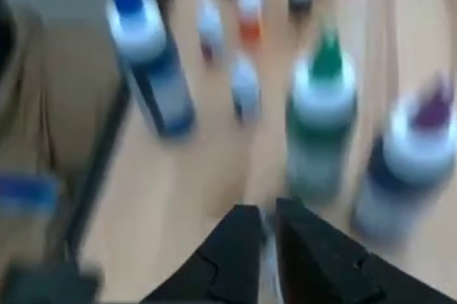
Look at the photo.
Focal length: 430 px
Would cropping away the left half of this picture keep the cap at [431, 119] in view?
yes
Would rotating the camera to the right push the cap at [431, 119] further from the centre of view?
no
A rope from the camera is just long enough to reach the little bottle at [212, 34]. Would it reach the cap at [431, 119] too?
yes
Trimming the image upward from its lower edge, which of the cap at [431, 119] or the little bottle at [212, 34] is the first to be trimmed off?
the cap
